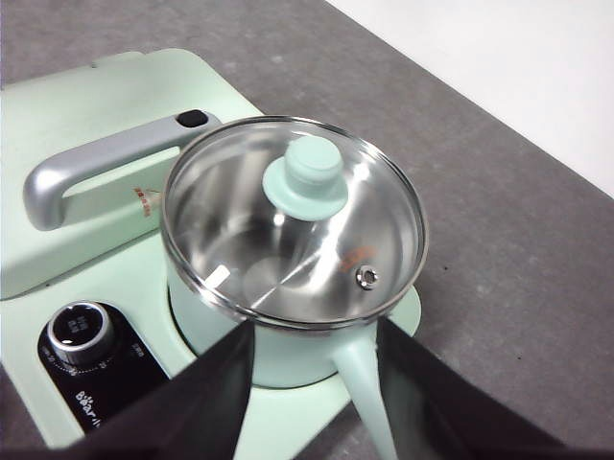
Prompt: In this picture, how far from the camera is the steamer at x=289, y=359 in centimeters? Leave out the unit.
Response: 23.9

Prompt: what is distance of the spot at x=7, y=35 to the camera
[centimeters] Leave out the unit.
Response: 51.7

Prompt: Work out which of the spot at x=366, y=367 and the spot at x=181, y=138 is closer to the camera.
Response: spot at x=366, y=367

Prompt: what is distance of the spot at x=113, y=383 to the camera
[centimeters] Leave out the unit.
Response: 25.8

